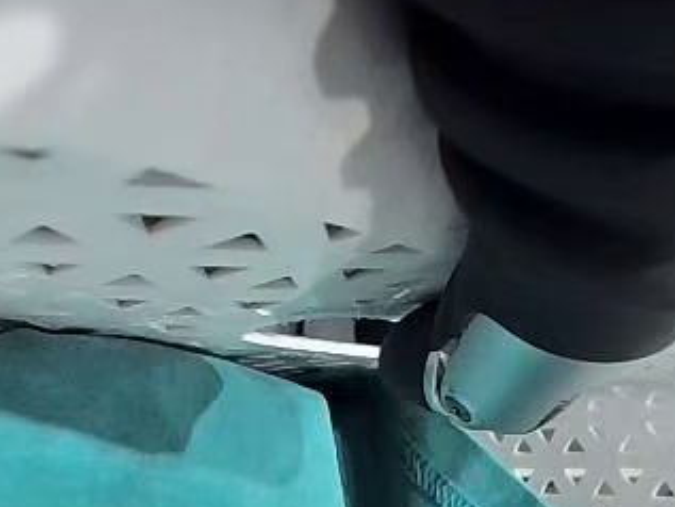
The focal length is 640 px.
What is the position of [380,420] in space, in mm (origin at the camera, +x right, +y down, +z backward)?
(10, 41, -154)

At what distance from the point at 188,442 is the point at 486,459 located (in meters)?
0.076

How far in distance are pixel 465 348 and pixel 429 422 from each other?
0.066 metres

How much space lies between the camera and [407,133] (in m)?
0.068

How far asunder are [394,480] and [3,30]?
0.127m

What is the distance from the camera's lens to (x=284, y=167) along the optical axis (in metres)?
0.066

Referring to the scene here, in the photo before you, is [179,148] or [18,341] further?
[18,341]

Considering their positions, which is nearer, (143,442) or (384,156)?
(384,156)

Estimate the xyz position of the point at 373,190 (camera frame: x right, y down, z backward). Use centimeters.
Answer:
(0.4, -0.7, -7.2)

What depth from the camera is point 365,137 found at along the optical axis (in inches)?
2.65

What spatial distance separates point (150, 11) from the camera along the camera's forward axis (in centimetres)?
5.4

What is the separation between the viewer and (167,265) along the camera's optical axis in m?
0.083

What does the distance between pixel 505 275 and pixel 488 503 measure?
0.096m

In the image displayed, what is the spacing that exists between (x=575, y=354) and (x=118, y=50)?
0.063 m

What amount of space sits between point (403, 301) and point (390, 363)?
2.6cm

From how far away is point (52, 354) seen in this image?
0.098m

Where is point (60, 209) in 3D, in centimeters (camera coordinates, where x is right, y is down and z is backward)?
(-3.0, -0.5, -6.8)

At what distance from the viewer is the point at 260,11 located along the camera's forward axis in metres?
0.059

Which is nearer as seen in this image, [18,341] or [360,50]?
[360,50]

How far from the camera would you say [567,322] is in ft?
0.244

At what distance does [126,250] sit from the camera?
0.256 feet
